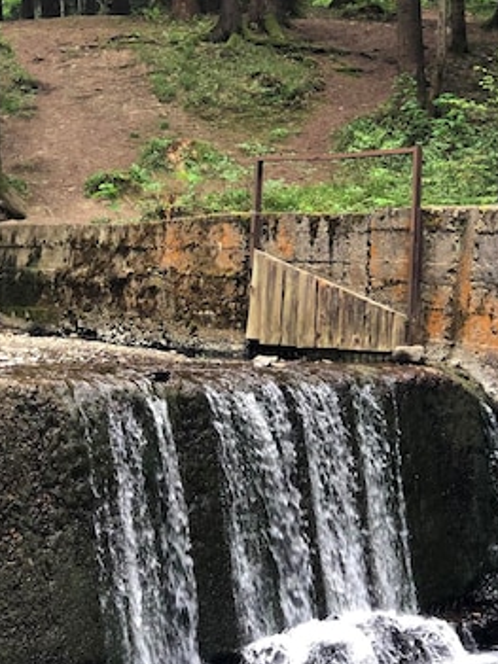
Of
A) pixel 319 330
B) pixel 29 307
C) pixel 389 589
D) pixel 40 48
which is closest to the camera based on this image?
pixel 389 589

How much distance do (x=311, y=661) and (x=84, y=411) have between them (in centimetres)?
235

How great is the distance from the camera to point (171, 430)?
307 inches

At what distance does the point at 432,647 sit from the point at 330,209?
18.8 feet

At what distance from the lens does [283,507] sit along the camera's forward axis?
8.42 metres

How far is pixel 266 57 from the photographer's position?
20.1 m

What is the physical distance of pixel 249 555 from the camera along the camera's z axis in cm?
807

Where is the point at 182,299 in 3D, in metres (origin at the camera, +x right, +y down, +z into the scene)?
(-0.71, -0.34, 12.09)

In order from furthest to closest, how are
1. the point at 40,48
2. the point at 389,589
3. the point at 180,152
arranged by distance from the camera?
the point at 40,48, the point at 180,152, the point at 389,589

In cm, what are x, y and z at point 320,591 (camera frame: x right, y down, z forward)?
(54, 195, 843)

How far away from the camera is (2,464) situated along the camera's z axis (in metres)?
6.81

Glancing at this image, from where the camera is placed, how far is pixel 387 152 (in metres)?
10.4

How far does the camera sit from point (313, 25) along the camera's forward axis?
2253 cm

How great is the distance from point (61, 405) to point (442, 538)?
145 inches

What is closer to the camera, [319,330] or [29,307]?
[319,330]

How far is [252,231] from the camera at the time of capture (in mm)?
11356

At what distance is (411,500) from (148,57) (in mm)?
13779

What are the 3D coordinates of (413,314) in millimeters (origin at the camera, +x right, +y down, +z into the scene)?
(1474, -151, 10159)

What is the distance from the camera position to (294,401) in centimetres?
868

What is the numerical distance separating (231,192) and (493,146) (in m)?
3.94

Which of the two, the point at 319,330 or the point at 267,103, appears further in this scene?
the point at 267,103

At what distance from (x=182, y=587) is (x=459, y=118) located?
915cm
